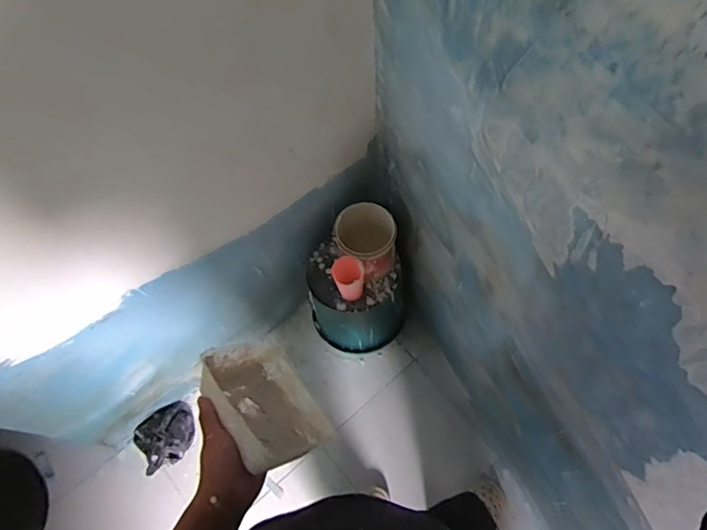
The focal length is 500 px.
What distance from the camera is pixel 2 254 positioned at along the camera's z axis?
0.91 meters

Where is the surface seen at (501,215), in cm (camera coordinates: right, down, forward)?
(25.6, -8.5, 84.0)

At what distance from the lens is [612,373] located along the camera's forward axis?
723 millimetres

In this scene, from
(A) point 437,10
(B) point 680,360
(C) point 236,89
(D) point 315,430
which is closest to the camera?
(B) point 680,360

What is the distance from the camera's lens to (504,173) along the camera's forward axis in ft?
2.55

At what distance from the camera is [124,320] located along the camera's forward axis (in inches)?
45.08

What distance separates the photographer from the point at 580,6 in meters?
0.49

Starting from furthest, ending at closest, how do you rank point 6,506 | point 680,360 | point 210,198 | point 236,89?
point 6,506, point 210,198, point 236,89, point 680,360

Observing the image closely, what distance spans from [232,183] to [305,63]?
31.3cm

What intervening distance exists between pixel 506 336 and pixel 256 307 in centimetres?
76.6

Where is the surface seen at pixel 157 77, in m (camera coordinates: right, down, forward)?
(-0.349, -0.338, 0.931)

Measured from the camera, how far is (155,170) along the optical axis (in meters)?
1.04

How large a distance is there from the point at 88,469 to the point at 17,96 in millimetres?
1238

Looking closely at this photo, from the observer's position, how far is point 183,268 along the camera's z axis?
1161mm

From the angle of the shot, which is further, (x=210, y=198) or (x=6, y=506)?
(x=6, y=506)

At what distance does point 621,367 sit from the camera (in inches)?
27.40

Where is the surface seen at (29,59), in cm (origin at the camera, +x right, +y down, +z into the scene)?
(-45.7, -29.2, 74.9)

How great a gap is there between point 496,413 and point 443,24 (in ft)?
3.75

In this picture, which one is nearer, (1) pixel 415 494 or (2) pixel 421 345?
(1) pixel 415 494

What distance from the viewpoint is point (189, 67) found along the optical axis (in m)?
0.96

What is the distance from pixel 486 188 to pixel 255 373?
1.598ft

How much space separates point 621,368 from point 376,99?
810mm

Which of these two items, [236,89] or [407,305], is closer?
[236,89]
